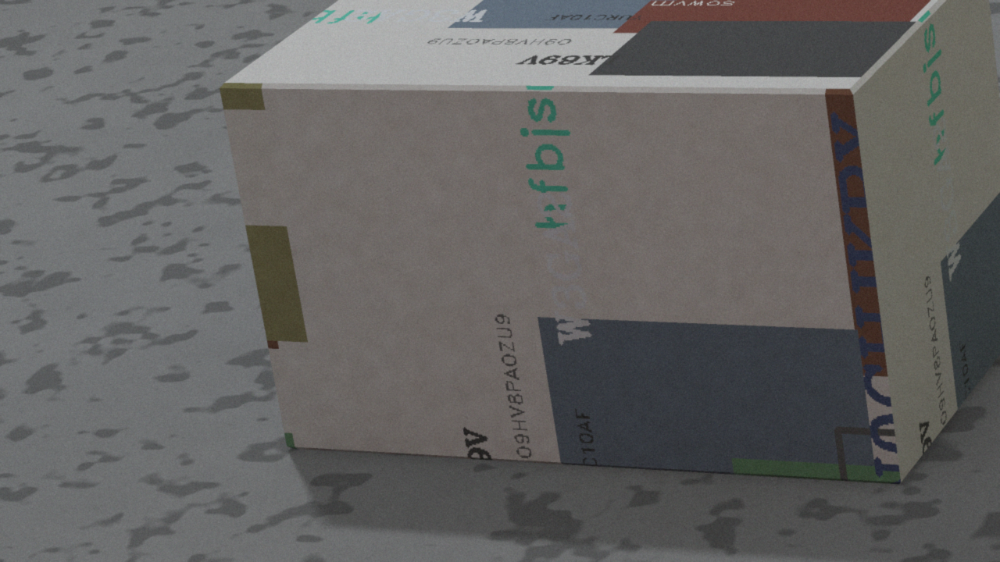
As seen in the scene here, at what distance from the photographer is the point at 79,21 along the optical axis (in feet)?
3.376

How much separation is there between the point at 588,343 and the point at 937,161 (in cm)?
7.2

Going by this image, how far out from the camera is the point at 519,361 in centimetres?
70.6

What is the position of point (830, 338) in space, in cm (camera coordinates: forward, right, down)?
(67.6, 5.9, 1.0)

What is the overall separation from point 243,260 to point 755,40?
18.8cm

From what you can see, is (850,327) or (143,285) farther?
(143,285)

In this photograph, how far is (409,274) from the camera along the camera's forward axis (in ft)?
2.327

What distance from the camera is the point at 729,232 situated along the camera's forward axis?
67.6 cm

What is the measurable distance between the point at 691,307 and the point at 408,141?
2.39 inches

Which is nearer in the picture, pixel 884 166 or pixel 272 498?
pixel 884 166

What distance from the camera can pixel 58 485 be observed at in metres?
0.739

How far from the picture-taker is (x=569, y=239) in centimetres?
69.1

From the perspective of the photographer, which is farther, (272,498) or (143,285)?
(143,285)

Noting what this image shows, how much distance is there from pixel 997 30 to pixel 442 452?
243mm

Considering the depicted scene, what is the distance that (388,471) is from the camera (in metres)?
0.722

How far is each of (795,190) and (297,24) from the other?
0.350 meters

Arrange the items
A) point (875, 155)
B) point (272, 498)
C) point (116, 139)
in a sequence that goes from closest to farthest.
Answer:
point (875, 155) → point (272, 498) → point (116, 139)

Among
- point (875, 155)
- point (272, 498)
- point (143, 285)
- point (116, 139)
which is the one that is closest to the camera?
point (875, 155)

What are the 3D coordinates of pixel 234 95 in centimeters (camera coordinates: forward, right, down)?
(71.0, -4.9, -3.5)

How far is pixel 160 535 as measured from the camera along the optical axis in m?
0.710

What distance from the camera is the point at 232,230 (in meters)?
0.858

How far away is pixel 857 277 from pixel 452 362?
0.282 ft

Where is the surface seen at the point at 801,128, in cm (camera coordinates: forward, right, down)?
(66.1, 5.2, -2.7)
